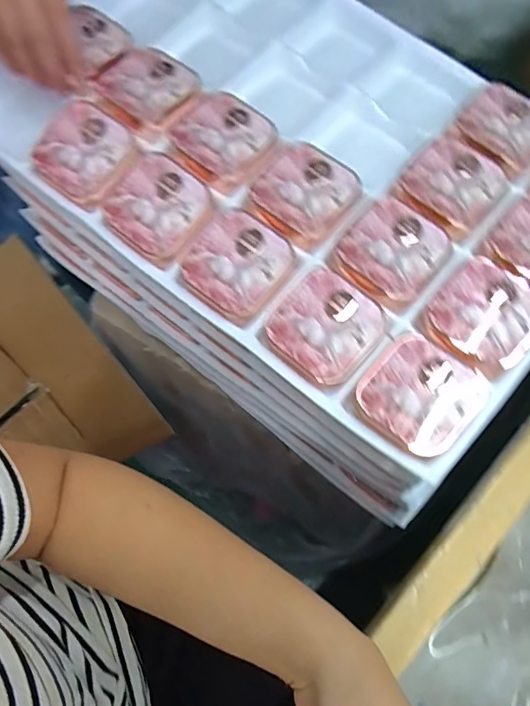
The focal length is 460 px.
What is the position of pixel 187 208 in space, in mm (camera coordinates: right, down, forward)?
(-66, -109, 419)

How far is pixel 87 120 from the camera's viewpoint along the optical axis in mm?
450

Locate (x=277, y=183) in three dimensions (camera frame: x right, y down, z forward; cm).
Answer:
(0.8, -12.9, 42.7)

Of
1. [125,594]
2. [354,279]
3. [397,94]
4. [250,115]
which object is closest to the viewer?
[125,594]

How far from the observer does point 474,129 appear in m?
0.47

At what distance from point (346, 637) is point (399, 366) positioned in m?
0.21

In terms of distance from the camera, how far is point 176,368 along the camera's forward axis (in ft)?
2.03

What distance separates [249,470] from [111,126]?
446mm

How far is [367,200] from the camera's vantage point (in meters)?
0.42

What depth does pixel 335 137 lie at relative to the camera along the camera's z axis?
1.604 ft

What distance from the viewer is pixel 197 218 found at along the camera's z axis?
0.42m

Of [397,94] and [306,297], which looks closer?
[306,297]

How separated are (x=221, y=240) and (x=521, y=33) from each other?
1638mm

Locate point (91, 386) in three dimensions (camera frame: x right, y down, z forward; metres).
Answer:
(-0.280, 0.063, 0.735)

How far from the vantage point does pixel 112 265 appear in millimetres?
533

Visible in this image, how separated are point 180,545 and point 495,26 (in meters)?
1.88

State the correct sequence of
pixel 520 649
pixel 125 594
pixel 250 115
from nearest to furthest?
1. pixel 125 594
2. pixel 520 649
3. pixel 250 115

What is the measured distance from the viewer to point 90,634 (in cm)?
30.2

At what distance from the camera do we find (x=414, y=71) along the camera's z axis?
539mm

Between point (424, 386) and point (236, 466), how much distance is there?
419 mm

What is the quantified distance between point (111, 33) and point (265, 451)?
1.493ft

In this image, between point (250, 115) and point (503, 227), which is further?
point (250, 115)

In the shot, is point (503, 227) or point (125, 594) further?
point (503, 227)
